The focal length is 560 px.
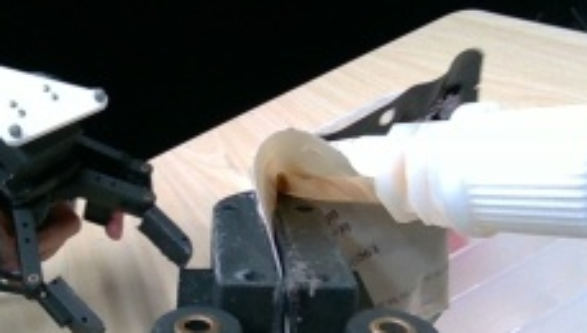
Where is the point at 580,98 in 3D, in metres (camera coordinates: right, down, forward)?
(0.228, -0.054, 0.491)

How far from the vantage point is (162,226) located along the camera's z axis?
338mm

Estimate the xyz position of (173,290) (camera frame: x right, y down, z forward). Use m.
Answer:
(-0.090, 0.093, 0.404)

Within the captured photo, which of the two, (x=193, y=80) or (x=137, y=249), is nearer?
(x=137, y=249)

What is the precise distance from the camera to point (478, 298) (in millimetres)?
335

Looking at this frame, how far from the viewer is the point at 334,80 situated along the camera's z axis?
63.1 centimetres

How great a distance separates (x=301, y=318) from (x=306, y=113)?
513mm

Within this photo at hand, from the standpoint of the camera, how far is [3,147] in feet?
0.93

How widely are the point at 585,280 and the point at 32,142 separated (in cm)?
30.2

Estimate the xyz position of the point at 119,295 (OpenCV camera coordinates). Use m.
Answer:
(-0.135, 0.101, 0.415)

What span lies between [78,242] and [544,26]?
0.51m

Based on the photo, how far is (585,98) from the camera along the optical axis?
0.49 m

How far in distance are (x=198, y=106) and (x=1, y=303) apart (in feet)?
2.63

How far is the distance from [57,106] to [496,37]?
19.07 inches

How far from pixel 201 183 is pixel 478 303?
276 mm

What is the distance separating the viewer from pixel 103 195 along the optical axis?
334 millimetres

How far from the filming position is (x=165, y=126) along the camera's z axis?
1184mm

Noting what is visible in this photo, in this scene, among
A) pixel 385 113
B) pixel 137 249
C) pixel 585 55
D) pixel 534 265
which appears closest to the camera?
pixel 385 113

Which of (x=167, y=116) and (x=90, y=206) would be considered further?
(x=167, y=116)

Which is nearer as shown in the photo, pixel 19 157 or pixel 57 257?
pixel 19 157

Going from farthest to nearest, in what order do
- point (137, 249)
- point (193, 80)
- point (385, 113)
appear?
point (193, 80) → point (137, 249) → point (385, 113)

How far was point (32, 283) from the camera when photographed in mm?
274

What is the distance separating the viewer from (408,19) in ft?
4.38
